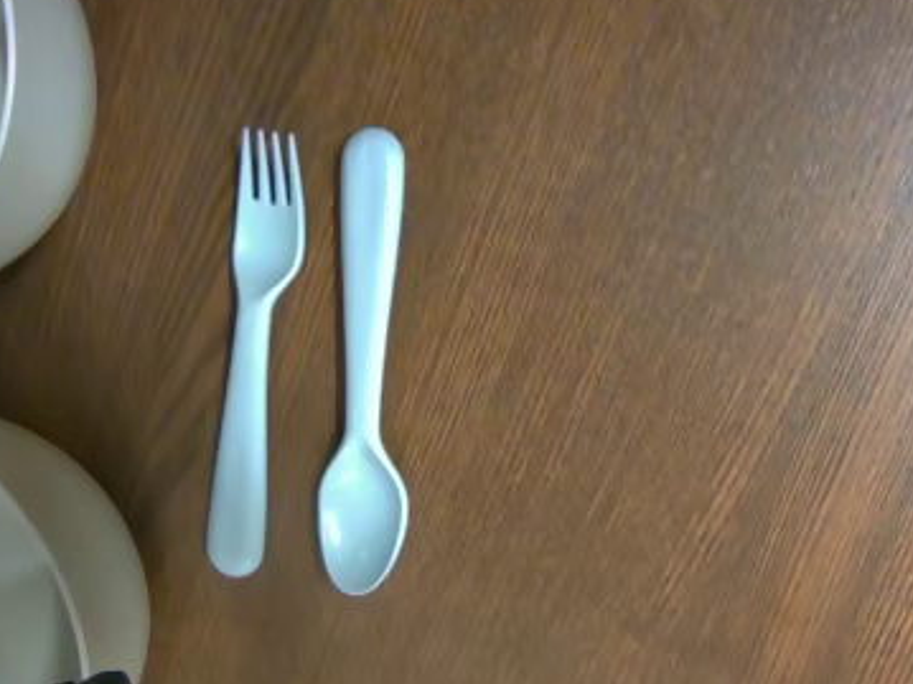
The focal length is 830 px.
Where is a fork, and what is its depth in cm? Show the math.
Location: (268, 250)
Edges: (239, 576), (278, 133)
Size in the image = √((278 - 239)² + (576 - 133)²) = 445 px
Actual size ≈ 16.2 cm
Depth = focal length × actual size / size in the image = 830 × 16.2 / 445 = 30.2 cm
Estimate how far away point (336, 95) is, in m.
0.28
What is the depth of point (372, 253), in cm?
28.2
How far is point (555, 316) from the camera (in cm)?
28.5
